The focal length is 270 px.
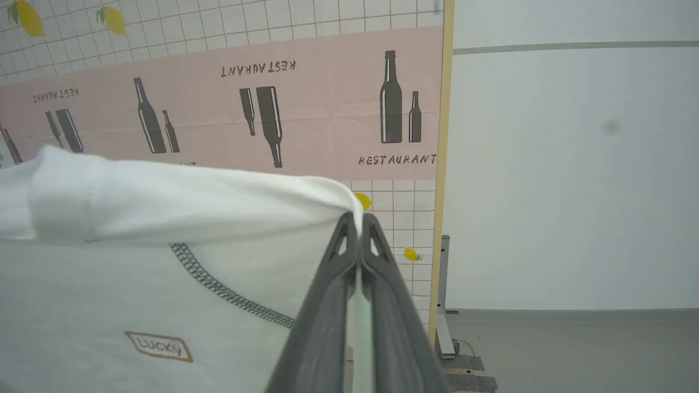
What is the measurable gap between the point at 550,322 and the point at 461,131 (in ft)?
2.45

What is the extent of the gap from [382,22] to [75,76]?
74.8 cm

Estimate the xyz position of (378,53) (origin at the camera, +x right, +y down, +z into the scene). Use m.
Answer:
(0.059, -0.291, 0.547)

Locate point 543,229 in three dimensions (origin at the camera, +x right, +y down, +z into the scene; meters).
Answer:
(0.581, 0.102, 0.796)

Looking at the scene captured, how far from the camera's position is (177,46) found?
0.58 meters

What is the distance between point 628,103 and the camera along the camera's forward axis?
655 mm

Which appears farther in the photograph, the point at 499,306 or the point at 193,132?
the point at 499,306

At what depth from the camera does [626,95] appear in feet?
2.13

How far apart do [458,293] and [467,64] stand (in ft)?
2.33

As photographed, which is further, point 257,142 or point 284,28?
point 257,142

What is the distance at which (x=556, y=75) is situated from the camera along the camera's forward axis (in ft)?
2.15

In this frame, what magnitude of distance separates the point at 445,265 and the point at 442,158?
1.357ft

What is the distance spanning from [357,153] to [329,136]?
0.08m

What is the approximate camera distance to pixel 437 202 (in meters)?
0.63

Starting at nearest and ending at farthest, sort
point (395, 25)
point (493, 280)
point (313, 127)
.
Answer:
point (395, 25) → point (313, 127) → point (493, 280)

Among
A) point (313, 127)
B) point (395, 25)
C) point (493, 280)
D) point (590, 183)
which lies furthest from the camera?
point (493, 280)

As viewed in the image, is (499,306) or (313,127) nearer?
(313,127)

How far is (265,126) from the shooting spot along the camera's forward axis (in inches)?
24.58

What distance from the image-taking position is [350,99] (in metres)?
0.58

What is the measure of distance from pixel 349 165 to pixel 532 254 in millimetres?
653

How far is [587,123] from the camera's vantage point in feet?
2.24

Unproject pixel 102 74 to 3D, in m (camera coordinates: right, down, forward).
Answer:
(-0.592, -0.291, 0.619)

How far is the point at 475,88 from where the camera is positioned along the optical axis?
68.8 cm
